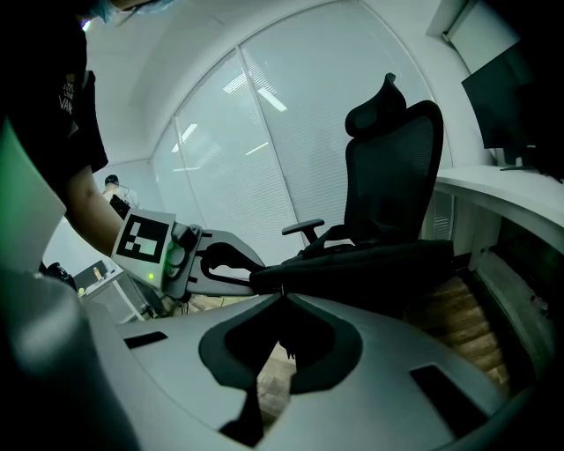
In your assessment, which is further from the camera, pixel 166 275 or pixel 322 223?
pixel 322 223

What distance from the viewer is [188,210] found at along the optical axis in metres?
1.663

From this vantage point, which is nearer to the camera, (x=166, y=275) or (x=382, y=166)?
(x=166, y=275)

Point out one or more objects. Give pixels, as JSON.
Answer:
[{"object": "bag", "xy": [353, 264]}]

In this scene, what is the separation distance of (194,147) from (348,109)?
1.556 metres

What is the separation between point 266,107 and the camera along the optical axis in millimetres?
817

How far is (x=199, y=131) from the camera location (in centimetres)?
113.0

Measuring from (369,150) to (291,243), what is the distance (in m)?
0.887

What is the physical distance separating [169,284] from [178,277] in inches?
0.65

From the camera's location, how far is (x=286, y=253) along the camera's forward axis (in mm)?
1214

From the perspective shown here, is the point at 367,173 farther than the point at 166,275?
Yes

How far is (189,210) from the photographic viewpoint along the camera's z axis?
165.4 centimetres

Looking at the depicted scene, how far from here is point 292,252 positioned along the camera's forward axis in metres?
1.187

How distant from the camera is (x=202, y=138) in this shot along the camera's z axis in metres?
1.147

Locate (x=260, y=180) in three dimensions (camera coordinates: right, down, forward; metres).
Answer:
(-0.188, -0.384, 1.058)

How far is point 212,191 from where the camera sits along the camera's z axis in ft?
4.352

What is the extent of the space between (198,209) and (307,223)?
1.455 metres

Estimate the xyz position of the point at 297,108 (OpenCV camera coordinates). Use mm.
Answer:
(98, -819, 747)
